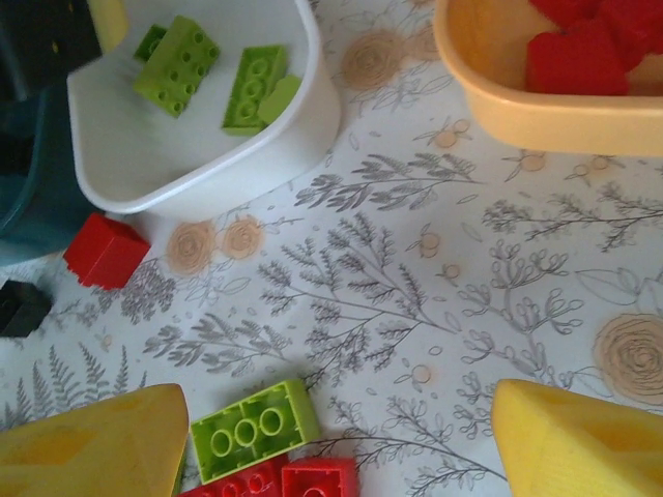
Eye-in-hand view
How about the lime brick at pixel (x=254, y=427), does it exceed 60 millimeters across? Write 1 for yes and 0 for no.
0
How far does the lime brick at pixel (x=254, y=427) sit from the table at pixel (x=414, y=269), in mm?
117 millimeters
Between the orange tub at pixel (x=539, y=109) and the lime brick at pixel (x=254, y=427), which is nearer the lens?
the orange tub
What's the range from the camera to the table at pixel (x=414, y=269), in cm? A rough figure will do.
22 centimeters
